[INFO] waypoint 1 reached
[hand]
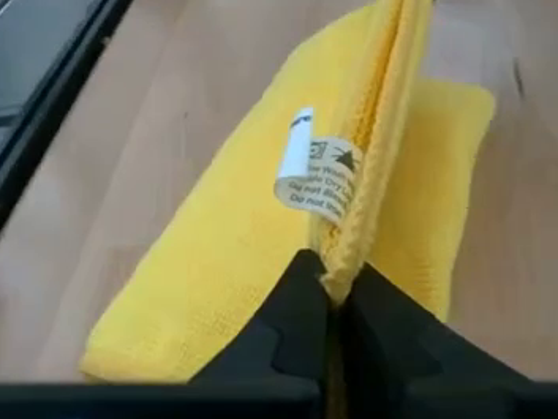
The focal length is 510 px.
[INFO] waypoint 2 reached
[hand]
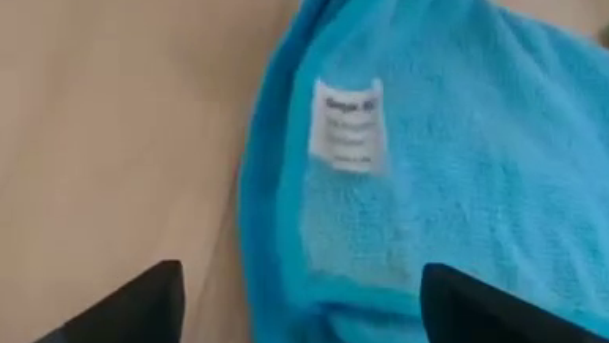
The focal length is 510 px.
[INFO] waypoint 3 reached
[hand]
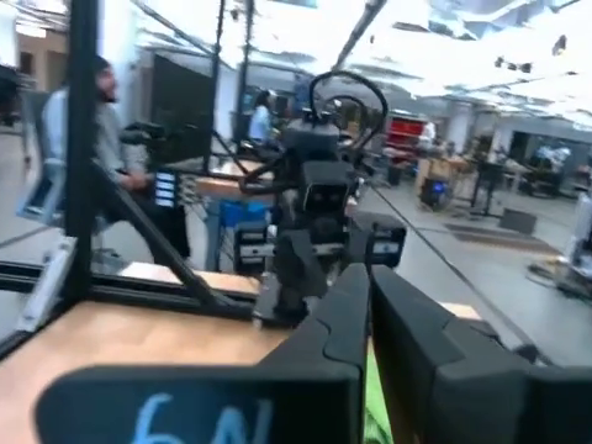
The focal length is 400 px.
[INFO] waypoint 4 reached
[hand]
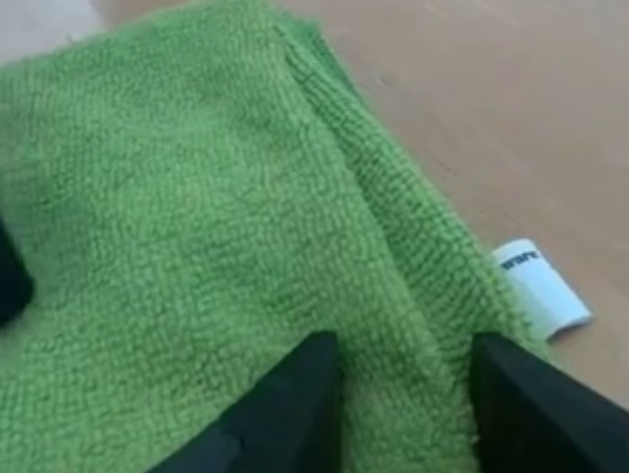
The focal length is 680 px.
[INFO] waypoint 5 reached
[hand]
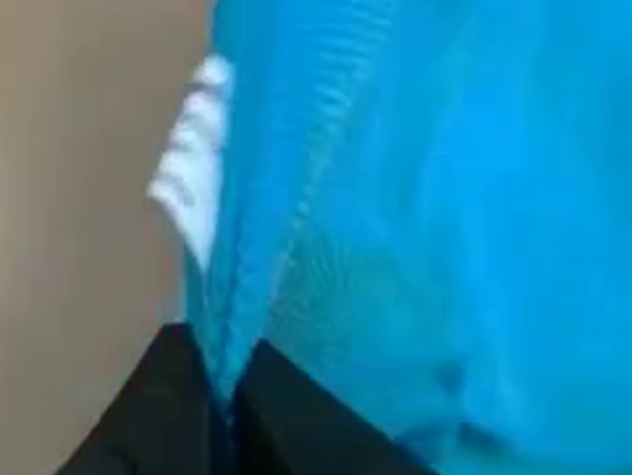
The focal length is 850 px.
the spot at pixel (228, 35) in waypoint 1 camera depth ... 28.6 centimeters
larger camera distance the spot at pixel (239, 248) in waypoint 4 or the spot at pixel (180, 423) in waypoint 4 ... The spot at pixel (239, 248) in waypoint 4
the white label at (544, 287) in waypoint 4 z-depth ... 11.7 centimeters
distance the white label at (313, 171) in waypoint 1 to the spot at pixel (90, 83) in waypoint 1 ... 21.9 centimeters
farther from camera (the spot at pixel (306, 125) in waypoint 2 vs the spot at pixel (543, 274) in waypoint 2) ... The spot at pixel (543, 274) in waypoint 2
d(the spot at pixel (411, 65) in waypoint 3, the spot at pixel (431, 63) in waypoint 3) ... 24.4 centimeters
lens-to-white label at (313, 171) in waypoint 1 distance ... 10.9 centimeters
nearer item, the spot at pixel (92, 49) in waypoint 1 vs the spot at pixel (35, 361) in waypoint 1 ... The spot at pixel (35, 361) in waypoint 1
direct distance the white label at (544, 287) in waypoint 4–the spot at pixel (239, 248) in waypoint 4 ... 5.7 centimeters
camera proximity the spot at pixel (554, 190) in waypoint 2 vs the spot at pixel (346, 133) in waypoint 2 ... The spot at pixel (346, 133) in waypoint 2
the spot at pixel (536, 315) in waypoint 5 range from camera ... 19.0 centimeters
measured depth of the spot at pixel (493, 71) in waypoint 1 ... 21.7 centimeters
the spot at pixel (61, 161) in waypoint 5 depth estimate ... 15.3 centimeters
